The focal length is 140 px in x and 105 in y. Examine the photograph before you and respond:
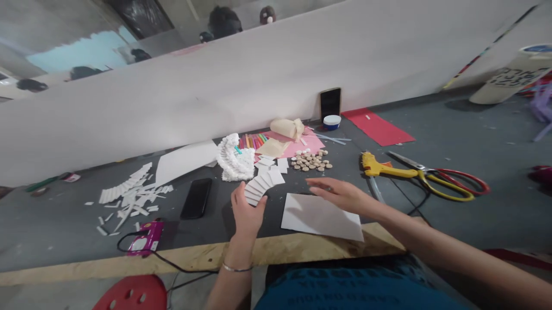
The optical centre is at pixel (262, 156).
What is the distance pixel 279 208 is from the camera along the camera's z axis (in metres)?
0.389

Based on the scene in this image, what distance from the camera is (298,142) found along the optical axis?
551mm

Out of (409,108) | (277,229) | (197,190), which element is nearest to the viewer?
(277,229)

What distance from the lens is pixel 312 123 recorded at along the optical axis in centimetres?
61.9

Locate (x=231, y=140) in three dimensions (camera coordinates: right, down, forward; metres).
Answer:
(-0.102, -0.070, 0.457)

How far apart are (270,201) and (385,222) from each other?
25.8 centimetres

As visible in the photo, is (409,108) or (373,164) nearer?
(373,164)

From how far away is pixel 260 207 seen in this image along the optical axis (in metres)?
0.341

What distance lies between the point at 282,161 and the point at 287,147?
0.079 metres

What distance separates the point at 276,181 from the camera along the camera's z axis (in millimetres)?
363

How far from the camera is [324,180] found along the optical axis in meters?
0.320

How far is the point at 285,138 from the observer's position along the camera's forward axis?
57.8 cm

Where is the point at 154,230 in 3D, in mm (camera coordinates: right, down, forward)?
(-310, 279, 400)

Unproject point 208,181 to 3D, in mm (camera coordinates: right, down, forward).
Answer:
(-199, 118, 512)

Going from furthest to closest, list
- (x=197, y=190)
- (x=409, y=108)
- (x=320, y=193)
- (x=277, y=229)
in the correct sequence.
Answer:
(x=409, y=108) → (x=197, y=190) → (x=277, y=229) → (x=320, y=193)

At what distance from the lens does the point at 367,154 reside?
0.427 meters

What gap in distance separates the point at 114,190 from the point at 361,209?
33.04 inches

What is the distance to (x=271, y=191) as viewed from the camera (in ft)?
1.418

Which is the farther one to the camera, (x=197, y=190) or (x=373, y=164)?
(x=197, y=190)

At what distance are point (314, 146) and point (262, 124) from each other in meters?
0.275

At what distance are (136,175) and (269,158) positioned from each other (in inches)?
23.80

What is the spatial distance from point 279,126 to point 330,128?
208 millimetres
